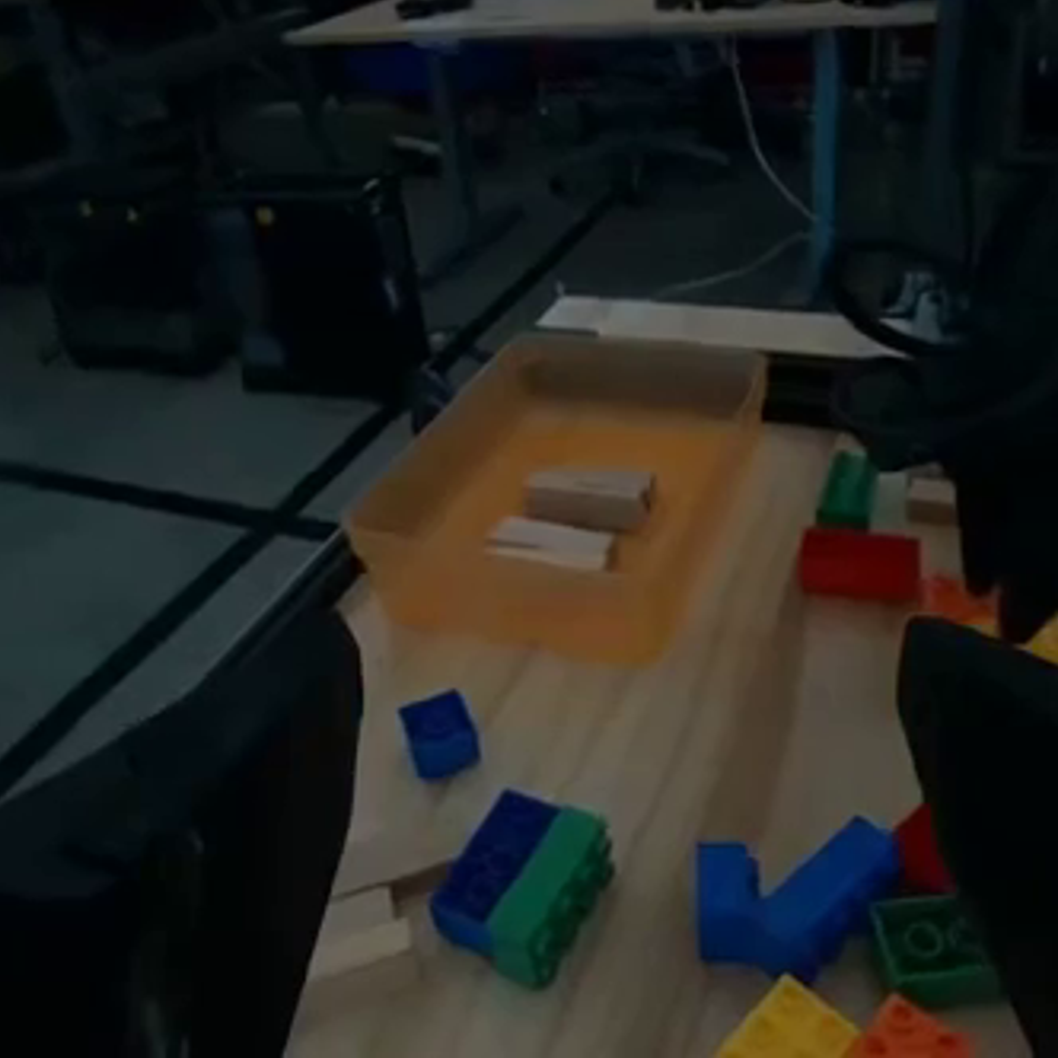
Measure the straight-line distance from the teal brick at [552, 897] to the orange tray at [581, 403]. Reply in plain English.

The teal brick at [552, 897] and the orange tray at [581, 403] are 0.431 m apart.

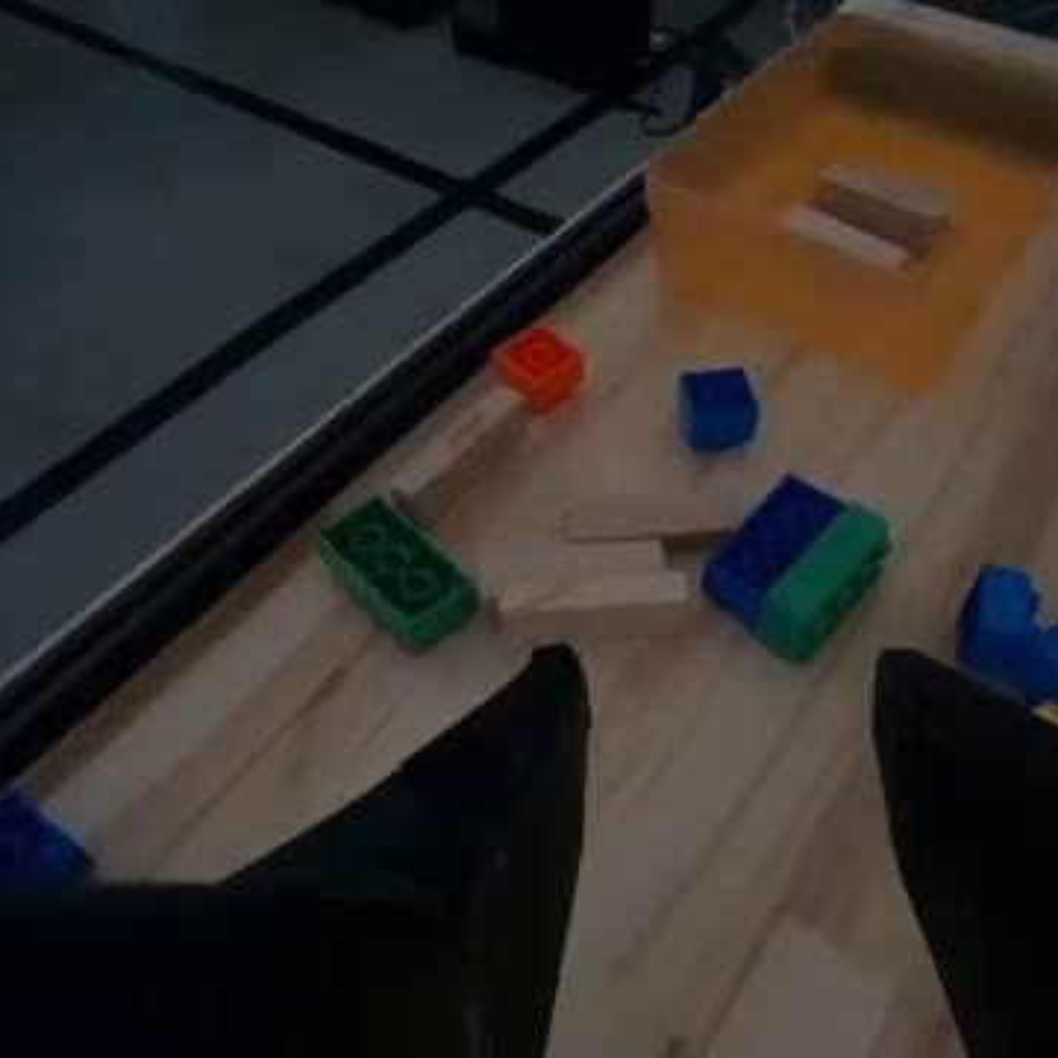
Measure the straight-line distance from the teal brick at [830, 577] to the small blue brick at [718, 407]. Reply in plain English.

The teal brick at [830, 577] and the small blue brick at [718, 407] are 0.110 m apart.

